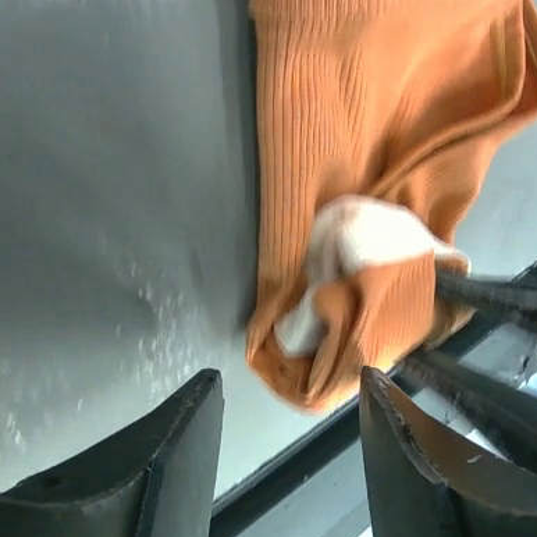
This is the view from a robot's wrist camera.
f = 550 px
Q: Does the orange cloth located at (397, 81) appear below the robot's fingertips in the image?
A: No.
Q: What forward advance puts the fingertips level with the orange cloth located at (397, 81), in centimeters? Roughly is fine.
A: Still 6 cm.
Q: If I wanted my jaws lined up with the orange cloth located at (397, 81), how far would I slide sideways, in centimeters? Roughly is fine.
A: About 3 cm to the right, I think.
